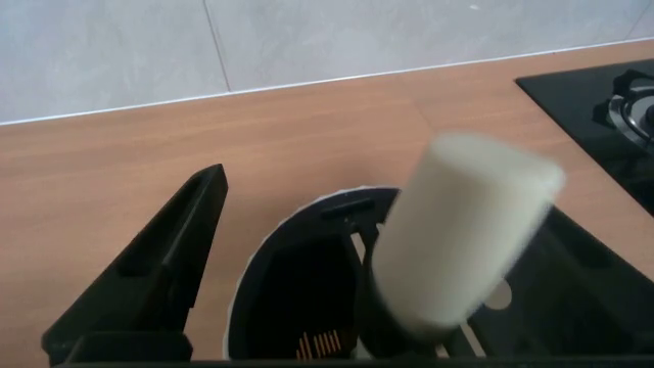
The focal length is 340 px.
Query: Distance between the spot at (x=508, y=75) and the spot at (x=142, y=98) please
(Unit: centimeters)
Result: ~68.7cm
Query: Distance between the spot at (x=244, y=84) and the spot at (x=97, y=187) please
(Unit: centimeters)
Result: ~29.4cm
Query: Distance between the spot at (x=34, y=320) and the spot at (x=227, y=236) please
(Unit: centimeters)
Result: ~20.2cm
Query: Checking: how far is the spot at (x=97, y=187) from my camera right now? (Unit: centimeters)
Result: ~43.4cm
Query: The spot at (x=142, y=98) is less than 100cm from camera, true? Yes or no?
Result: yes
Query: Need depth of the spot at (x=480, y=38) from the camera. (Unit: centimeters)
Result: ~64.5cm
